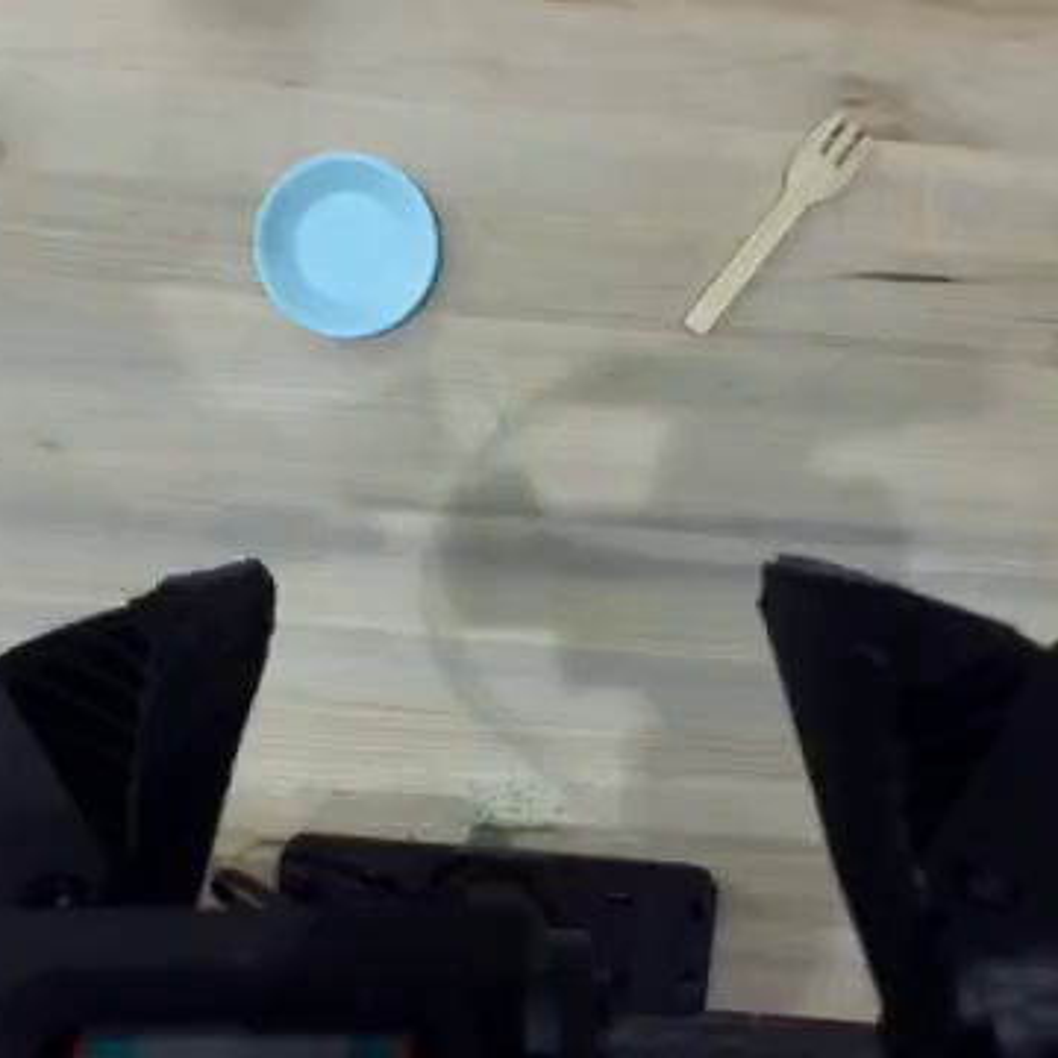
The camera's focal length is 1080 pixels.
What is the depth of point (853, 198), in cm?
46.9
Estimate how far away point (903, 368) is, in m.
0.476
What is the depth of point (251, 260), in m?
0.472
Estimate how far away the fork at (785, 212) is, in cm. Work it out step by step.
True size ≈ 11.3 cm
Opposite edges: (691, 330), (856, 123)
Size in pixels = √((856 − 691)² + (330 − 123)²) = 265 px
Depth = focal length × true size ÷ size in pixels = 1080 × 11.3 ÷ 265 = 46.1 cm
